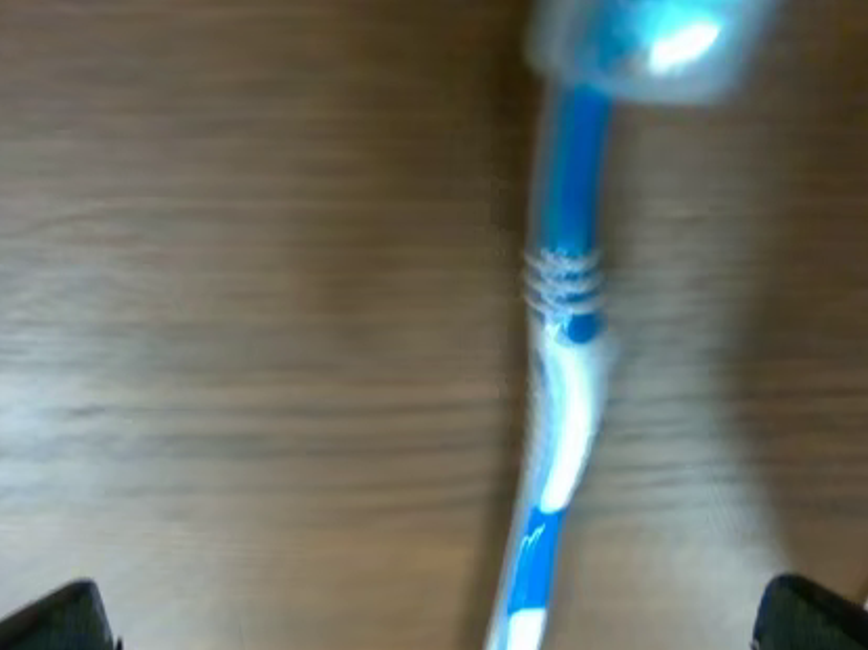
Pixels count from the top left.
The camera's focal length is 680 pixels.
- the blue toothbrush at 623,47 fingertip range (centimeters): 7.6
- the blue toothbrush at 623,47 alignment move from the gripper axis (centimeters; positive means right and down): 2.1, -7.2
